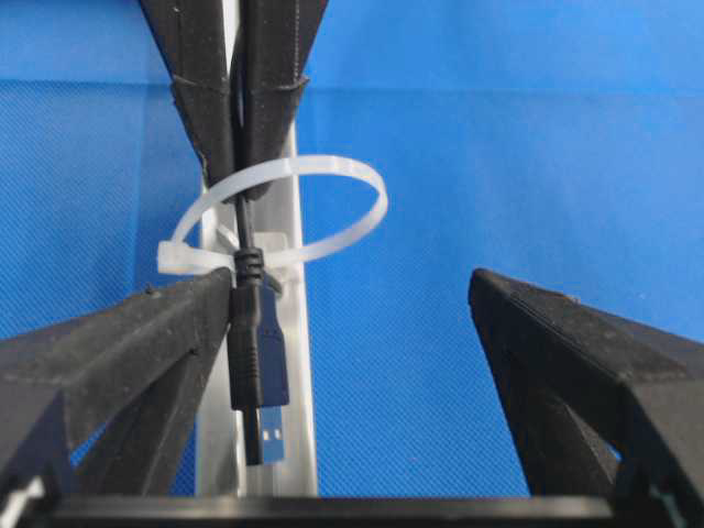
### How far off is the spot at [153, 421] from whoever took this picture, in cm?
12.1

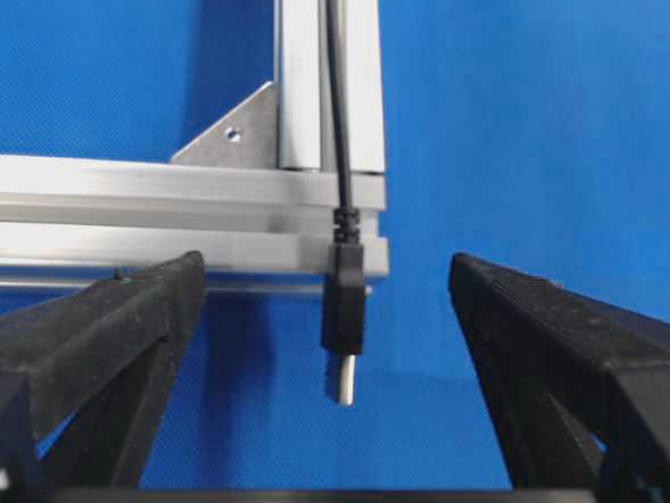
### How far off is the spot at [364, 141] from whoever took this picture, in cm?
18.8

